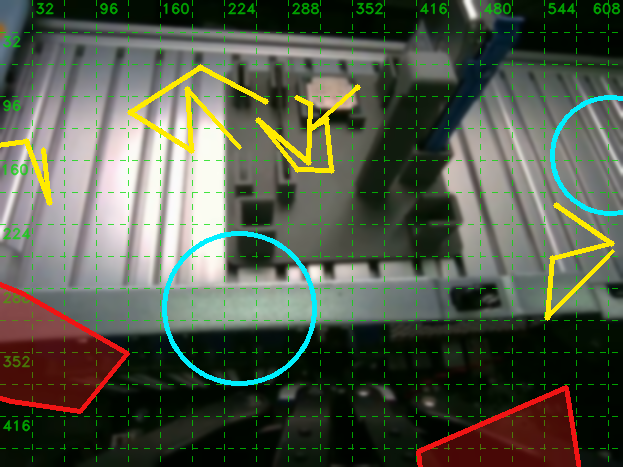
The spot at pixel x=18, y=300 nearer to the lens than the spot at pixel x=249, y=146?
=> yes
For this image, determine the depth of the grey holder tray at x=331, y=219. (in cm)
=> 34.2 centimeters
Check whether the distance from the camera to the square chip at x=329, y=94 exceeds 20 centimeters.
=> yes
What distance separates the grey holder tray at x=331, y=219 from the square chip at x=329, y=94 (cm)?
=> 13.5 centimeters
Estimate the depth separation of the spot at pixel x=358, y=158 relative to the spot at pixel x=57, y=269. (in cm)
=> 8.1 centimeters
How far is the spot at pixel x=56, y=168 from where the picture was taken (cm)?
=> 33.1 centimeters
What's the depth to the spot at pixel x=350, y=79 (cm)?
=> 40.4 centimeters
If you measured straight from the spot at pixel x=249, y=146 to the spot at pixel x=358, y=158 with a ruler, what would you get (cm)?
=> 10.6 centimeters
